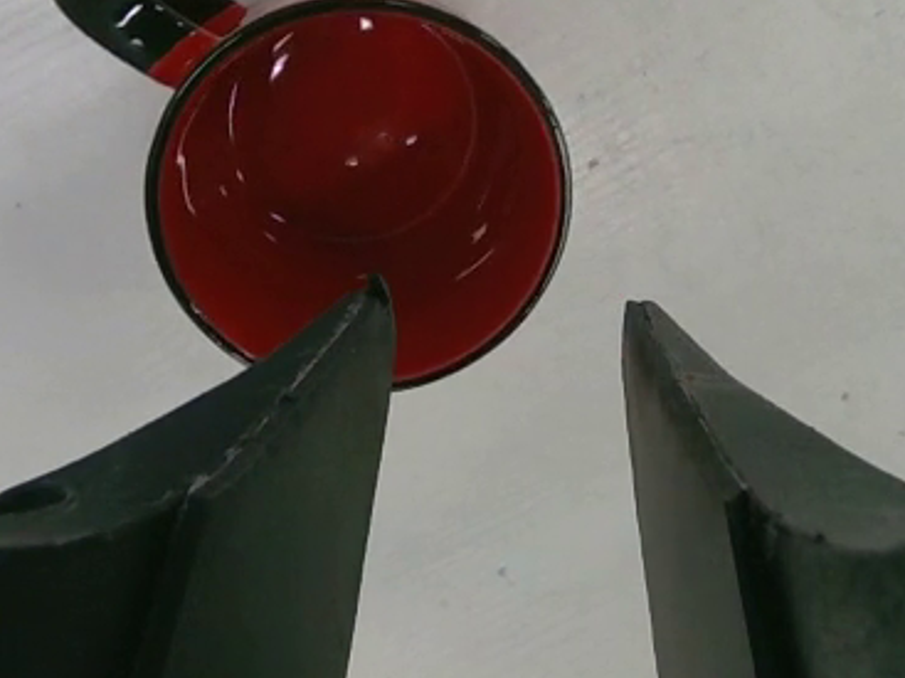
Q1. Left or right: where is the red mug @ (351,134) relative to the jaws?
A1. Left

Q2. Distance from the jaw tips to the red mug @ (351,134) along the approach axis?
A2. 11.3 centimetres

